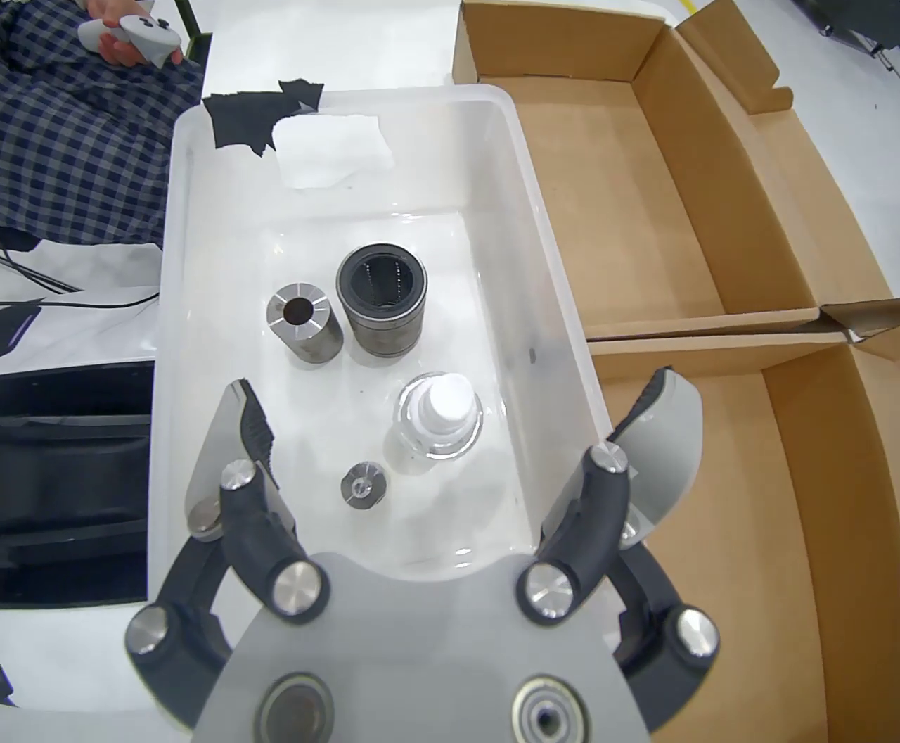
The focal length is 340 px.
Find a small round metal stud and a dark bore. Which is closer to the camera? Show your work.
Small round metal stud: at (363, 485), depth: about 18.0 cm
Dark bore: at (300, 318), depth: about 21.1 cm
Compare the depths: 18.0 < 21.1
Answer: small round metal stud
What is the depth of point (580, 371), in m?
0.153
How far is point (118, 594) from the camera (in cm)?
38.8
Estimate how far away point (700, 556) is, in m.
0.224
